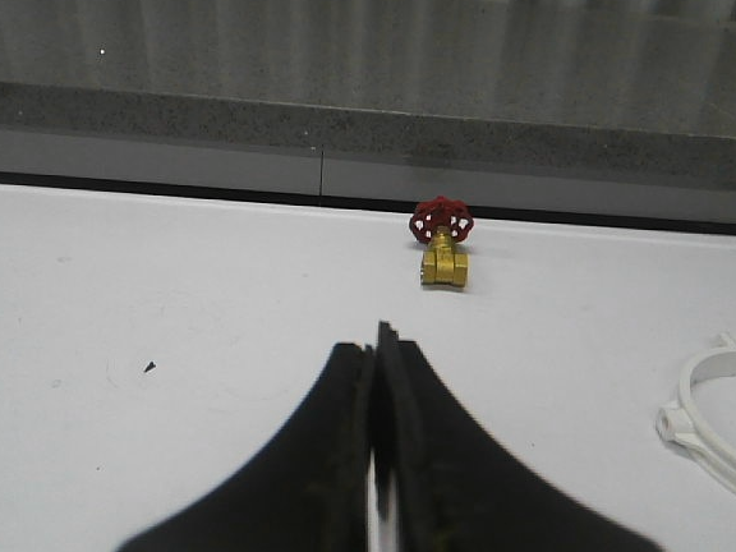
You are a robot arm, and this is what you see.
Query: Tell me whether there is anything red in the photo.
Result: Yes, the valve's round handle is red.
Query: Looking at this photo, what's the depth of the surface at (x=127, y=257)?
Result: 49.6 cm.
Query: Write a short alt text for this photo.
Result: Brass valve with red handle on white surface
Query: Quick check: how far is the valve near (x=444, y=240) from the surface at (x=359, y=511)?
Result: 42.7 cm.
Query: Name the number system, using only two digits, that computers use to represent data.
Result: Binary
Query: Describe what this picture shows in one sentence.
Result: A brass valve with a red handwheel sits on a white surface near a grey ledge, with dark gripper fingers in the foreground and a white ring-shaped object partly visible at the right.
